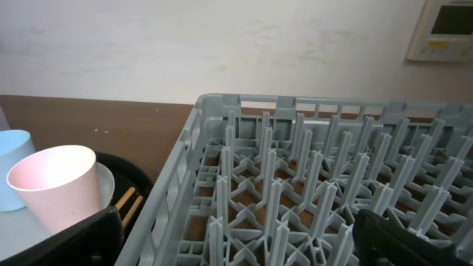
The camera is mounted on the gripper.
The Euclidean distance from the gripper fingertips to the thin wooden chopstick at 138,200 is 26.6 cm.
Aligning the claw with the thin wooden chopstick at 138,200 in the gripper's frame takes 13.0 cm to the left and 14.5 cm down.
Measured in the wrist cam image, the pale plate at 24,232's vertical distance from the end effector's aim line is 15.2 cm down.
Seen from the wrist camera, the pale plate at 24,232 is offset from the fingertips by 24.8 cm to the left.
